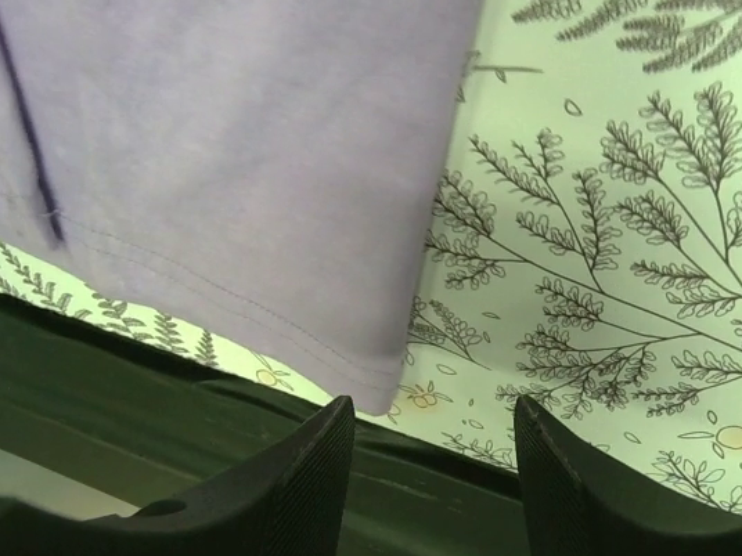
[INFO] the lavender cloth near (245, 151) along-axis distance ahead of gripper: 0.06 m.
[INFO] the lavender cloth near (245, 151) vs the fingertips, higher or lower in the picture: Higher.
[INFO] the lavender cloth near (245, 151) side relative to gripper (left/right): Left.
